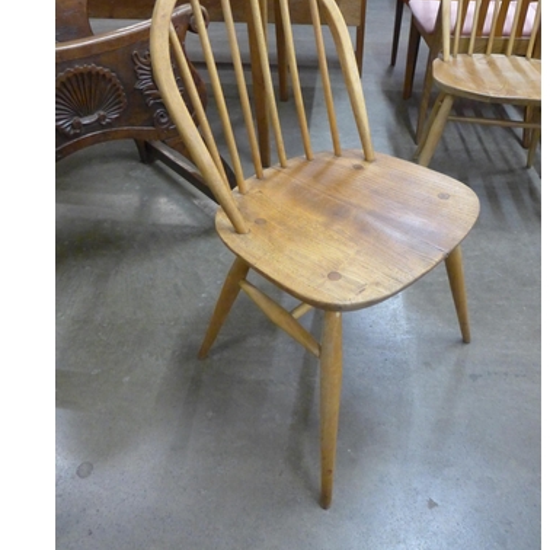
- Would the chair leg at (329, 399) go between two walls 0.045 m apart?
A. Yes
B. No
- A.
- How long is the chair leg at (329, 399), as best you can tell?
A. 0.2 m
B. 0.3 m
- B.
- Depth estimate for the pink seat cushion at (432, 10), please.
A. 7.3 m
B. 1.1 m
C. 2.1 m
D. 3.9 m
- C.
